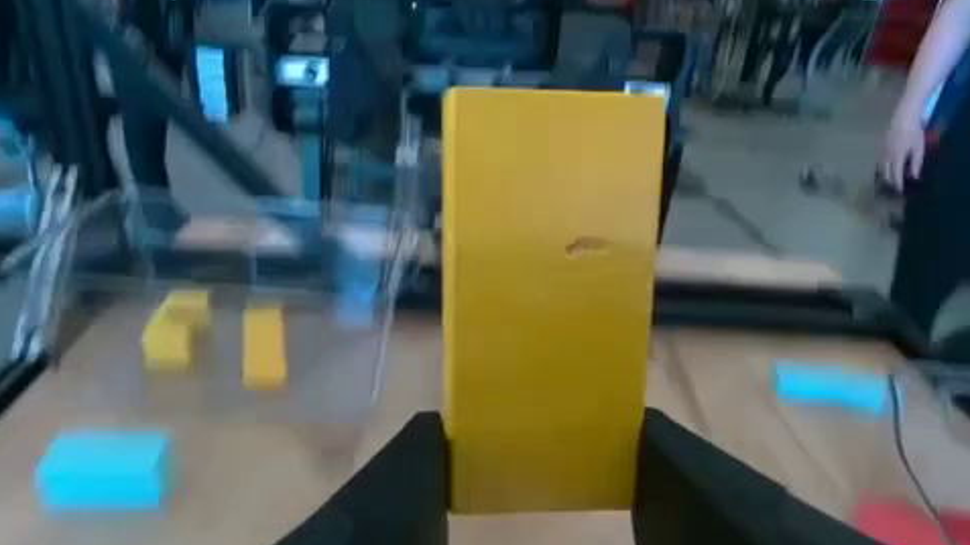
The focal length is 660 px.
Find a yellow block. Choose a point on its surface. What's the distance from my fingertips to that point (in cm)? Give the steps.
Where the fingertips would meet: pixel (544, 440), depth ≈ 10.9 cm
Yellow block: pixel (554, 153), depth ≈ 8.9 cm
Ahead = object depth − fingertip depth = 8.9 − 10.9 = -2.0 cm
Right of the fingertips ≈ -0.1 cm
Down from the fingertips ≈ -4.2 cm
Distance = √(ahead² + right² + down²) = √((-2.0)² + (-0.1)² + (-4.2)²) = 4.7 cm
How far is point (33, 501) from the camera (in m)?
0.359
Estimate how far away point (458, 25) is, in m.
0.281
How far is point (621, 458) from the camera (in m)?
0.097
